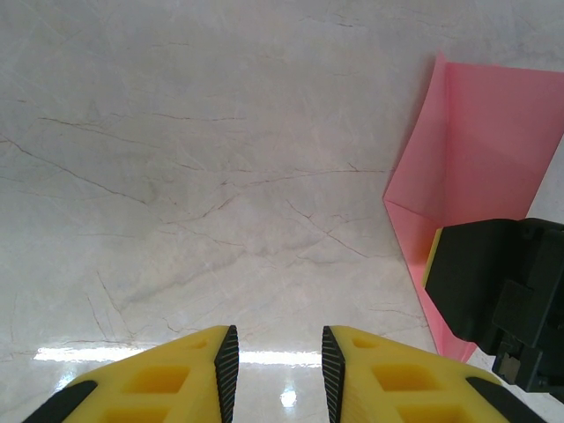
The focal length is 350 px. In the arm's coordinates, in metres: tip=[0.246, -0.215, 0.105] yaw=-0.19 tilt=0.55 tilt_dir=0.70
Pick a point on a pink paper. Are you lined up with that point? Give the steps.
Pink paper: pixel (488, 131)
Going straight down, the gripper lands at: (214, 277)
Error right in the image: about 0.150 m
Error up in the image: about 0.077 m
Image right, in the arm's axes = (cos(yaw), sin(yaw)) = (cos(-0.19), sin(-0.19)) = (0.982, -0.189)
Image up, in the arm's axes = (-sin(yaw), cos(yaw)) = (0.189, 0.982)
Move = error right * image right + error up * image up = 0.150 * (0.982, -0.189) + 0.077 * (0.189, 0.982) = (0.162, 0.047) m
Target = tip + move = (0.246, -0.215) + (0.162, 0.047) = (0.408, -0.168) m
Distance to move = sqrt(0.162^2 + 0.047^2) = 0.169 m
Lined up (within 0.02 m)? 0.169 >= 0.02, so no
